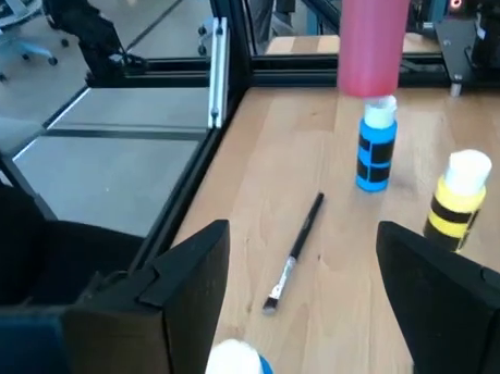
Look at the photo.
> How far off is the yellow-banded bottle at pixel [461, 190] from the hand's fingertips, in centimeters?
18 centimetres
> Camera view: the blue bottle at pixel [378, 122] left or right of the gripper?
right
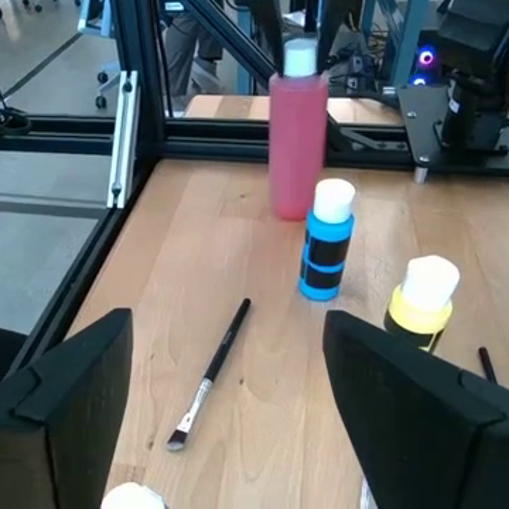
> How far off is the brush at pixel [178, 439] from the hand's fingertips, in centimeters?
21 centimetres
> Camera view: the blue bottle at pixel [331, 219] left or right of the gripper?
right
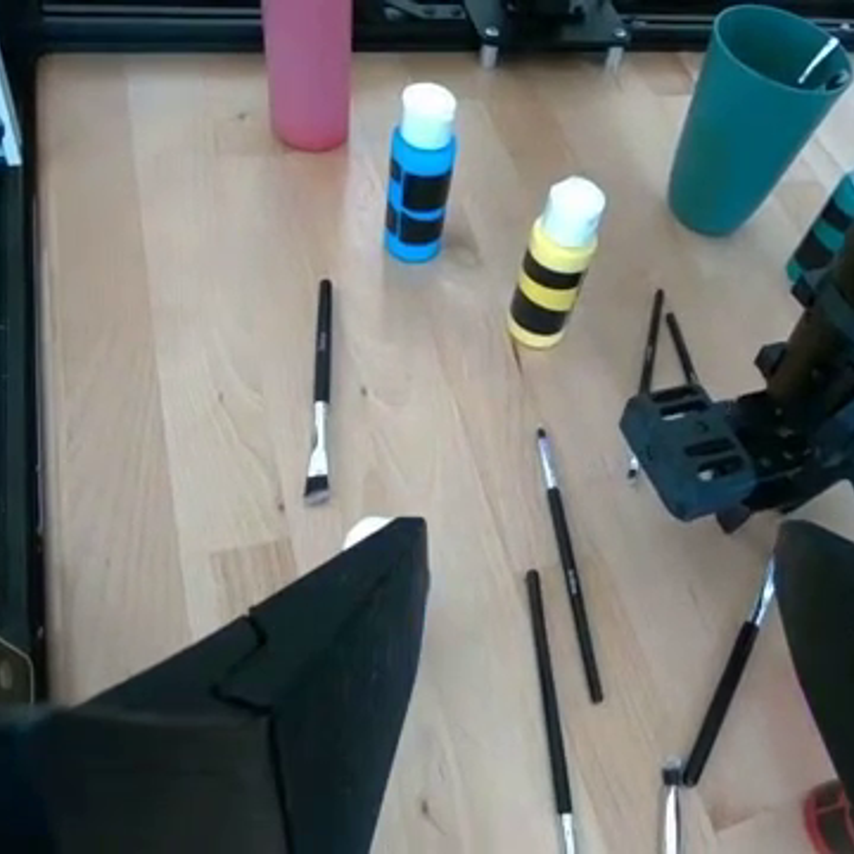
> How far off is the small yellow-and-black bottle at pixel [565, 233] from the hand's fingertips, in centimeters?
28 centimetres
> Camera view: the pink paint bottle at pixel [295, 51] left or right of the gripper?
left
